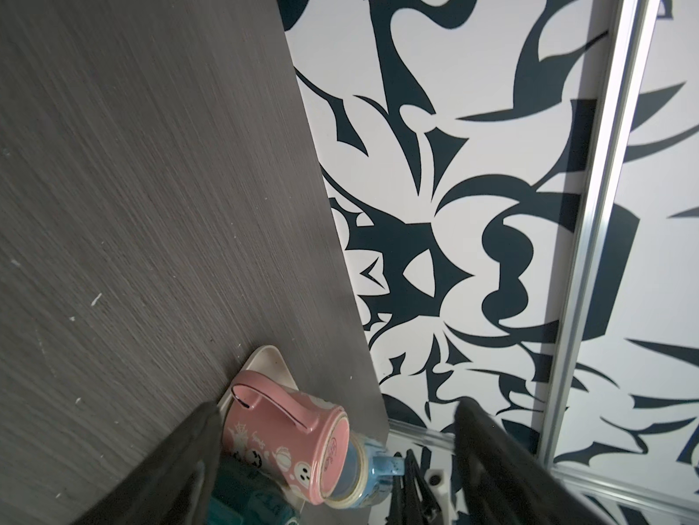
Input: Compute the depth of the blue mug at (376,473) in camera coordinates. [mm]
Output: The blue mug at (376,473) sits about 395 mm away.
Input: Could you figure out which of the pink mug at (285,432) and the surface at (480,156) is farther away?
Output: It would be the surface at (480,156).
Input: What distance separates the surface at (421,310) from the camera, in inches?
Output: Roughly 27.0 in.
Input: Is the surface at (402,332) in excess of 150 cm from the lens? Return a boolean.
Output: False
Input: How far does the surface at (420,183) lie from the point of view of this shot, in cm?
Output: 51.3 cm.
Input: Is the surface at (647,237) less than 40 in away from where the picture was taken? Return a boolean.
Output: True
